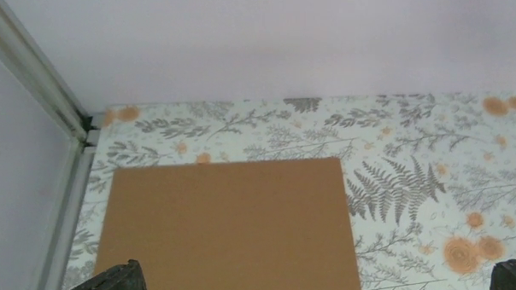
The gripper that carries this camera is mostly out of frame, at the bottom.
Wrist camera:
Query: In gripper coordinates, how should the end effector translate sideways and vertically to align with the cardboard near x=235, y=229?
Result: The alignment correction needed for the cardboard near x=235, y=229 in the gripper's own frame is 0.096 metres to the left and 0.213 metres down.
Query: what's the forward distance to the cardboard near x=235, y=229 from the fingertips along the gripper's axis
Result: In the gripper's forward direction, the gap from the tips to the cardboard measures 0.299 metres.
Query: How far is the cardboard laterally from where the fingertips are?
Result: In the left-right direction, the cardboard is displaced from the claw by 0.096 metres to the left.
